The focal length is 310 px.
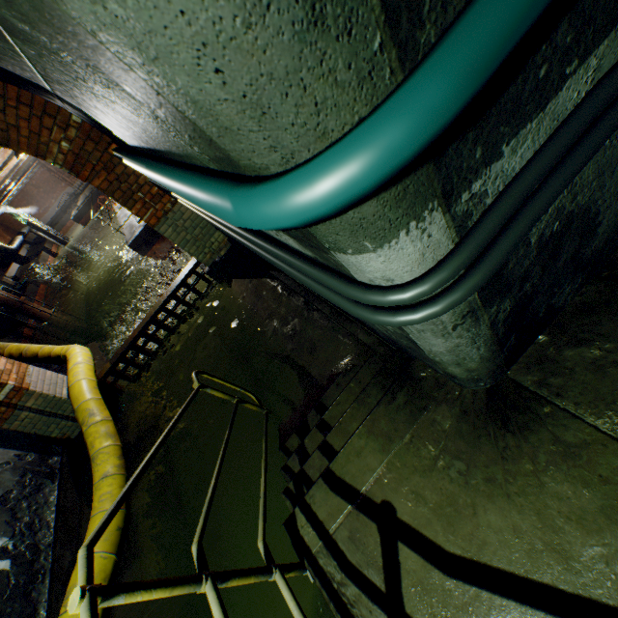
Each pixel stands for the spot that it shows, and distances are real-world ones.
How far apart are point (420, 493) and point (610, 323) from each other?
1.30 metres

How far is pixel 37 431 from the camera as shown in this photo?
5035mm

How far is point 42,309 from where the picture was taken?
1877cm

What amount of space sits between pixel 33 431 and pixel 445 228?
6745 millimetres

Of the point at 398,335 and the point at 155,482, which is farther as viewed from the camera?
the point at 155,482

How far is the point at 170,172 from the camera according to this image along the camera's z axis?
1.22 metres

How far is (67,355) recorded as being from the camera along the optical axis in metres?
6.25

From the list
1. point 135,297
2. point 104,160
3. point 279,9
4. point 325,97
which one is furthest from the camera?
point 135,297

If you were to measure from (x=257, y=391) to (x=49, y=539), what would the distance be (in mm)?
3303

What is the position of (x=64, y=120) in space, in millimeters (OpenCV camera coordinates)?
(-2937, -2265, 3707)

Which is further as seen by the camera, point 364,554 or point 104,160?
point 104,160

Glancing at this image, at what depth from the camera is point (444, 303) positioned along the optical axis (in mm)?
940

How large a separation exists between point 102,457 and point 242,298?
3.01m

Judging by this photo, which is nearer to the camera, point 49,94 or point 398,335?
point 398,335

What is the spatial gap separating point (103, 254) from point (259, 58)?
4571 cm

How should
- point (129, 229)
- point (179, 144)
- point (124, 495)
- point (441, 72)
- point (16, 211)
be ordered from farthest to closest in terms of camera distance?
point (16, 211), point (129, 229), point (124, 495), point (179, 144), point (441, 72)

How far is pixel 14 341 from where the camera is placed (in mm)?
17906

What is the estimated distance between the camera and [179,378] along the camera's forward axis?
5.48 m

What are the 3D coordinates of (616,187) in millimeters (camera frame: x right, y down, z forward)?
(1313, -517, 1319)

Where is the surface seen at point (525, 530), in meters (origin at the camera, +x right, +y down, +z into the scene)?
(0.96, 0.98, 1.37)

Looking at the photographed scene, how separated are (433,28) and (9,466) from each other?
6.53 meters

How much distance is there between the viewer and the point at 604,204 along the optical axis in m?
1.34

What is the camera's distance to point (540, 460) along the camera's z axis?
4.77 ft
